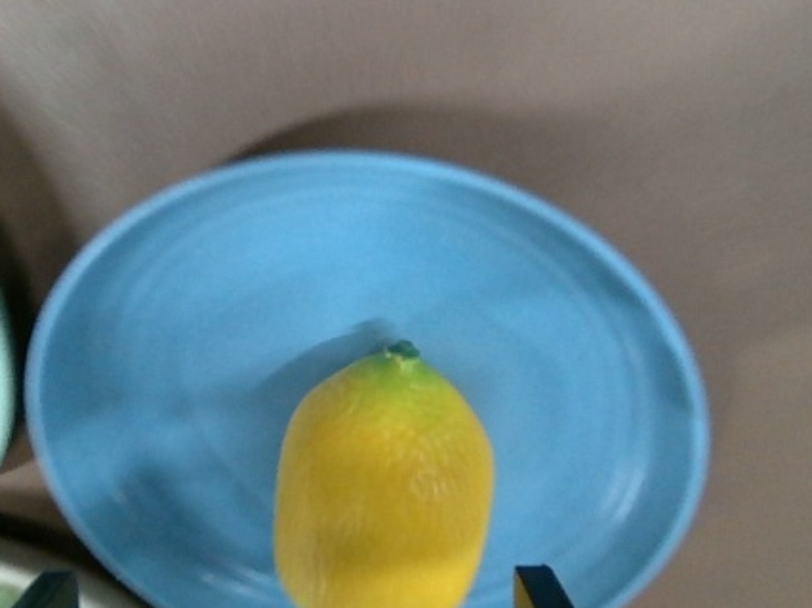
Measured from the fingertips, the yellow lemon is 1.3 inches away.
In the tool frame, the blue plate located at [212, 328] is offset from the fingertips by 1.3 inches to the left, 1.8 inches up and 3.1 inches forward.
